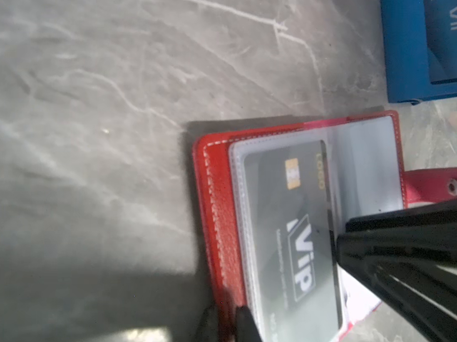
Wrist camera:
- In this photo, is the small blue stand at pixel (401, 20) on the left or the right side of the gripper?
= right
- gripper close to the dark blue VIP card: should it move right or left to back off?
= left
